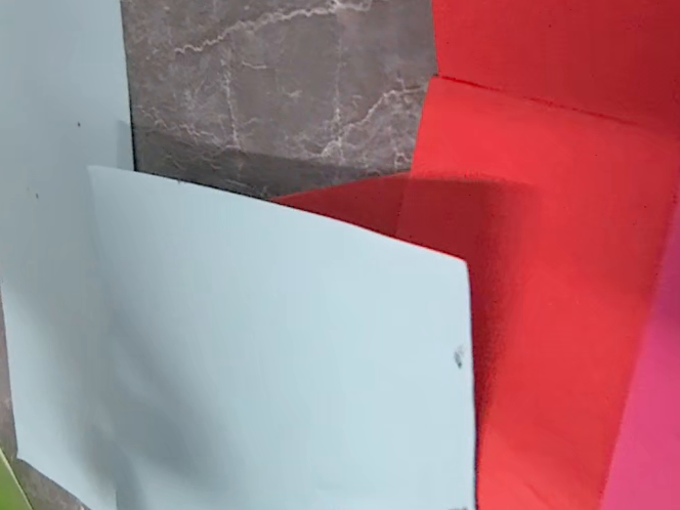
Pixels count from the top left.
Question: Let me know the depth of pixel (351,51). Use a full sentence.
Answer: Pixel (351,51) is at a depth of 16.0 cm.

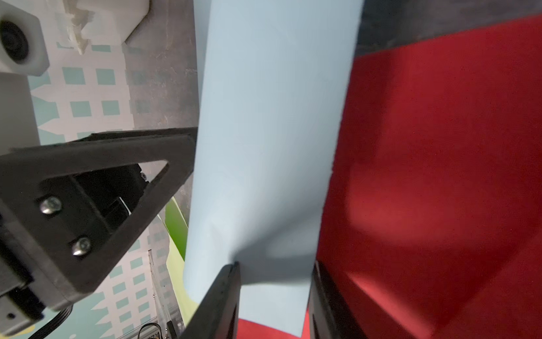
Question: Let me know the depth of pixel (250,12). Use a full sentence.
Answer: Pixel (250,12) is at a depth of 6.0 cm.

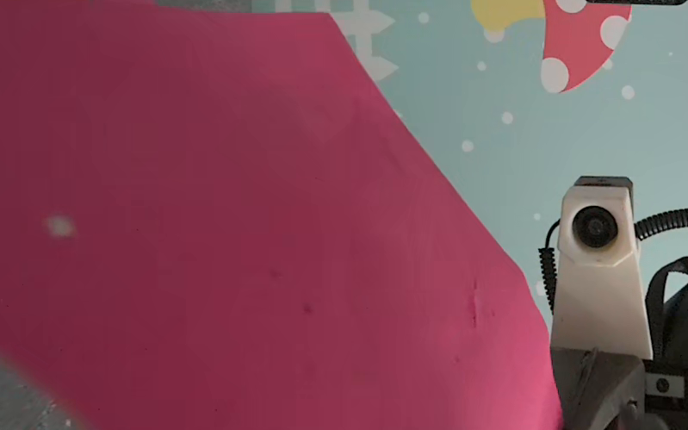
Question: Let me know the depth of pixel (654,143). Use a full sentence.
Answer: Pixel (654,143) is at a depth of 70.7 cm.

